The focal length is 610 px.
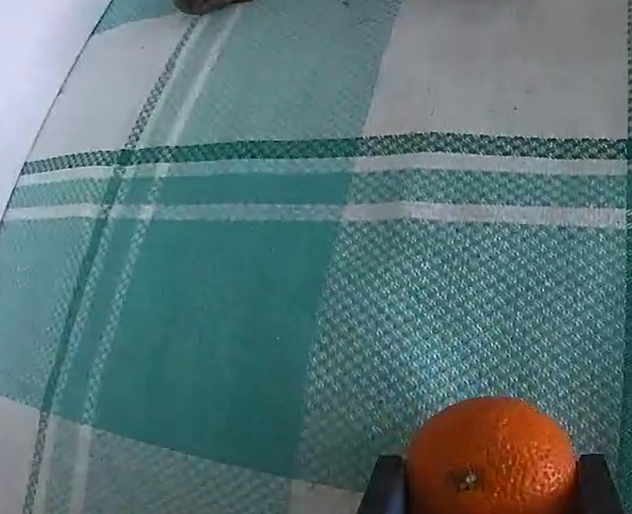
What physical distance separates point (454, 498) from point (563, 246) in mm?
71

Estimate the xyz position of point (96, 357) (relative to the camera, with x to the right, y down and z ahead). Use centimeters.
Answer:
(-7.4, 3.1, 19.1)

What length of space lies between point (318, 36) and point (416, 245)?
9.8 cm

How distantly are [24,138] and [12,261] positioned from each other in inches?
2.44

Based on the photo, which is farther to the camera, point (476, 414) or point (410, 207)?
point (410, 207)

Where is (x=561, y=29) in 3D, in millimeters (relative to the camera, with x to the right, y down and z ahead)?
(73, -74, 172)

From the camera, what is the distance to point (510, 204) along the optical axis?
152 mm

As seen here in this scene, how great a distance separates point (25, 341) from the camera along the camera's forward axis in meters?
0.211

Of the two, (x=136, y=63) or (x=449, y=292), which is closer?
(x=449, y=292)

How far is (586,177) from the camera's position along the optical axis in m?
0.147

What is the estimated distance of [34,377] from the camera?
0.662ft

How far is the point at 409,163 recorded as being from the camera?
17.1 centimetres

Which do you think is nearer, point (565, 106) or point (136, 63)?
point (565, 106)

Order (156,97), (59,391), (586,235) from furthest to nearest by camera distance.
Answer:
(156,97) → (59,391) → (586,235)

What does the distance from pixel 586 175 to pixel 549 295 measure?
0.118ft

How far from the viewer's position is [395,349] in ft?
0.486

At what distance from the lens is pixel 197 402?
0.167 metres

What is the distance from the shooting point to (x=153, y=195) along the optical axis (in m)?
0.211

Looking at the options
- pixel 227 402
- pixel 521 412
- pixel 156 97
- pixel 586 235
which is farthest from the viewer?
pixel 156 97

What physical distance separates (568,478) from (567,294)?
0.166 feet

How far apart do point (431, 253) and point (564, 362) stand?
4.5 cm

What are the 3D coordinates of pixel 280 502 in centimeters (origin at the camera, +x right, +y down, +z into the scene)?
(-1.1, 6.0, 14.4)

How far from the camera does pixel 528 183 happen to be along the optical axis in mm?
153
